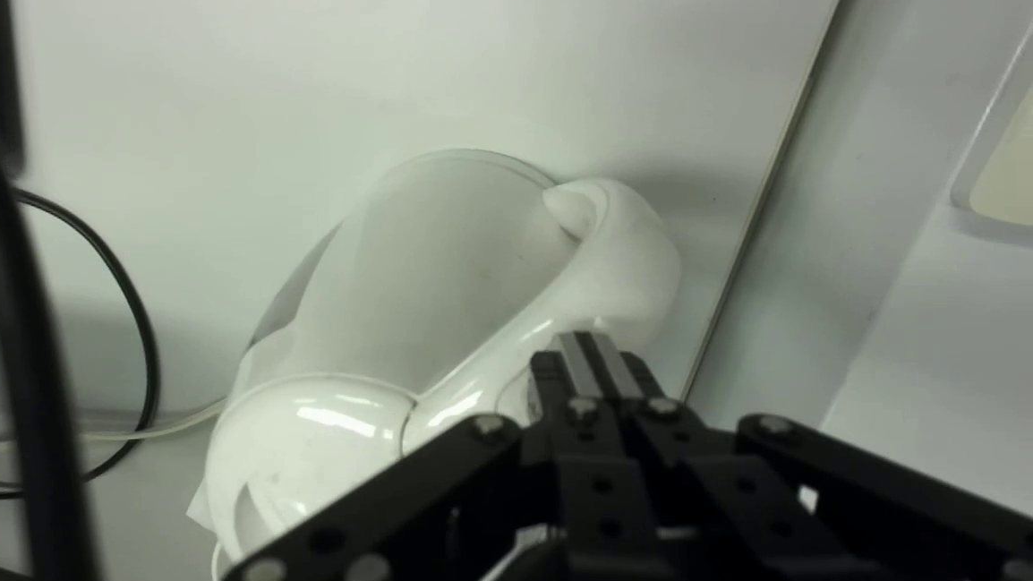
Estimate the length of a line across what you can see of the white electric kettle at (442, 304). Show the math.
True size ≈ 15.3 cm
Endpoints: (220, 416), (646, 203)
Apparent size = √((646 - 220)² + (416 - 203)²) = 476 px
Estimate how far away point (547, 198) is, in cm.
31.8
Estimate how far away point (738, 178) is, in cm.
35.6
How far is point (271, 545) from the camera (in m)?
0.092
